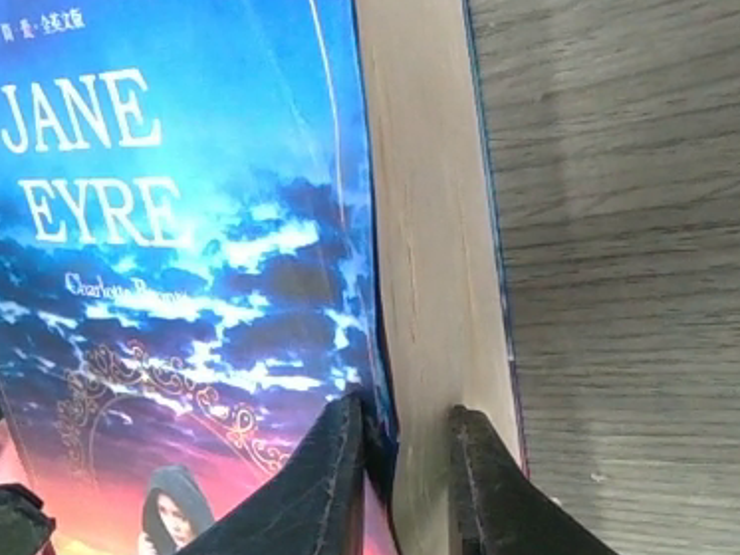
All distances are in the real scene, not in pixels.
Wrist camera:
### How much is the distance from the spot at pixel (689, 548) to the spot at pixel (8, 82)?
6.0 inches

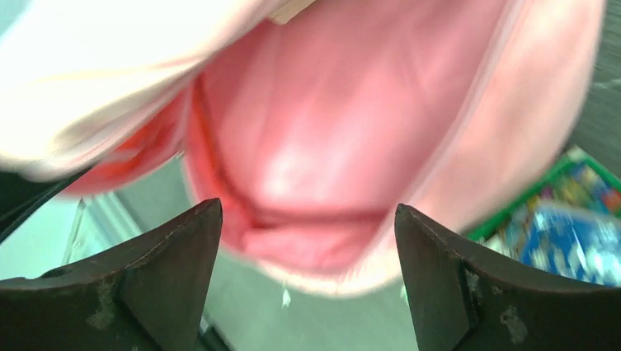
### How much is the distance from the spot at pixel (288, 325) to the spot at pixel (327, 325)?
1.8 inches

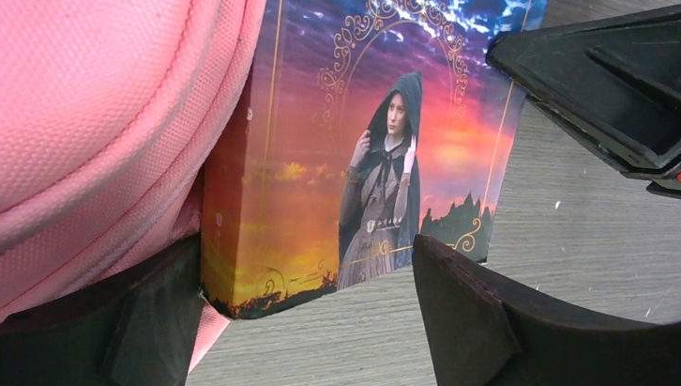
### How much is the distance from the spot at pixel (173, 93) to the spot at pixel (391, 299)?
7.2 inches

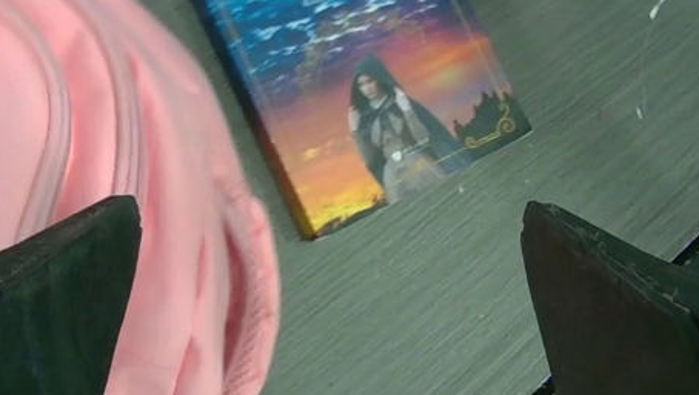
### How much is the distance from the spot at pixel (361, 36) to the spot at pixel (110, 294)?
10.9 inches

